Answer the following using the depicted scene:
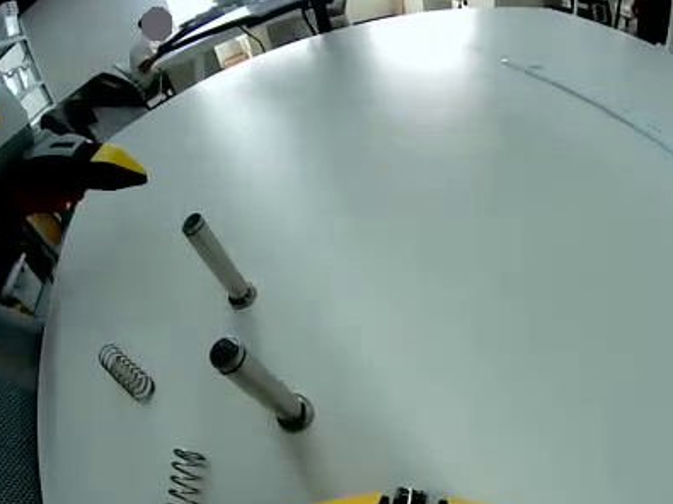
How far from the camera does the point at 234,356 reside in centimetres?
10.2

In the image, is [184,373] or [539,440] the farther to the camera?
[184,373]

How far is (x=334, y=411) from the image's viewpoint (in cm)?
14.1

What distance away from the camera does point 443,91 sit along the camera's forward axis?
33.3cm

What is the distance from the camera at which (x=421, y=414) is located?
13.1 cm

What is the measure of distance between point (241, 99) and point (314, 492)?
469 millimetres

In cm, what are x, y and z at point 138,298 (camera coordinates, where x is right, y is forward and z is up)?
(-14.1, 22.8, -2.5)

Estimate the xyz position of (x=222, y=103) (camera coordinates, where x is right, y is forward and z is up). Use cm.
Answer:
(-16.8, 47.2, 21.7)

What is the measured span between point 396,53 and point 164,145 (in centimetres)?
32.9

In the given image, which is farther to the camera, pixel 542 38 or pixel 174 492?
pixel 542 38

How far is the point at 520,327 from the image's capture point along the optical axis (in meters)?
0.14

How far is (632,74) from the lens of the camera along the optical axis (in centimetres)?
35.4

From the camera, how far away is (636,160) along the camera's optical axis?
212 mm

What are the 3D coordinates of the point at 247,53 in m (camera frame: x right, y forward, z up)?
(-1.018, 3.383, 2.144)

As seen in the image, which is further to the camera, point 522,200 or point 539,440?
point 522,200

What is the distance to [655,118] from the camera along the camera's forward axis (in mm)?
258

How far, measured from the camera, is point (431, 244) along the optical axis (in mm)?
191

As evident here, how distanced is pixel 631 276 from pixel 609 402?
77 mm

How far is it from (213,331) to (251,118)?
0.28 metres

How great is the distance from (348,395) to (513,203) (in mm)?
149

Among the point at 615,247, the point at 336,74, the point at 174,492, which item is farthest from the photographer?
the point at 336,74

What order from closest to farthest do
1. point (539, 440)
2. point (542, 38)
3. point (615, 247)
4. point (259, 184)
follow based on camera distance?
point (539, 440)
point (615, 247)
point (259, 184)
point (542, 38)

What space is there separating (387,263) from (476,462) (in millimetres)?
109
